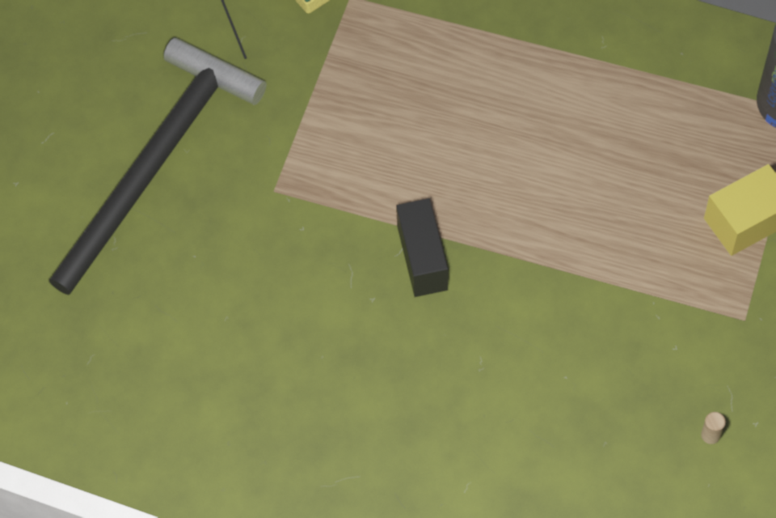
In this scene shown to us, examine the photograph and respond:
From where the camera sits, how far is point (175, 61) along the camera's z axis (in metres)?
2.070

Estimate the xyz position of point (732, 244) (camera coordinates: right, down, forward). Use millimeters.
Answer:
(340, -15, 1949)

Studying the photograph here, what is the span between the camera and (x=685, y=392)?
1.906 m

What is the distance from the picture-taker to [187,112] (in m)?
2.035

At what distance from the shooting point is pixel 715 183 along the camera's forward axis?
2.006 metres

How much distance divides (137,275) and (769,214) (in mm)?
628

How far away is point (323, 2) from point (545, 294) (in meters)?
0.413

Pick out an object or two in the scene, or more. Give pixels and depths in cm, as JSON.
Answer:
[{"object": "cylinder", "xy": [713, 427], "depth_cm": 184.9}, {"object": "box", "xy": [422, 247], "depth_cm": 192.8}]

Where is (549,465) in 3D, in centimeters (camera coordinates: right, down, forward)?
(15.3, 19.6, 187.6)

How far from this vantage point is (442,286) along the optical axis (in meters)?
1.950

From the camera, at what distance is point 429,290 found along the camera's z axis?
195.0 centimetres

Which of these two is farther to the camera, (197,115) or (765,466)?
(197,115)

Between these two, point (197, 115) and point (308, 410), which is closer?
point (308, 410)

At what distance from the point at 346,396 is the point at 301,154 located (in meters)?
0.274

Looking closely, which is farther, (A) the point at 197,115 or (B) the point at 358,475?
(A) the point at 197,115

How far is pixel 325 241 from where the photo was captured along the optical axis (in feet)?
6.529

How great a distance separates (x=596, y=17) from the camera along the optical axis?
82.67 inches

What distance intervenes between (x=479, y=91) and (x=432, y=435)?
388mm
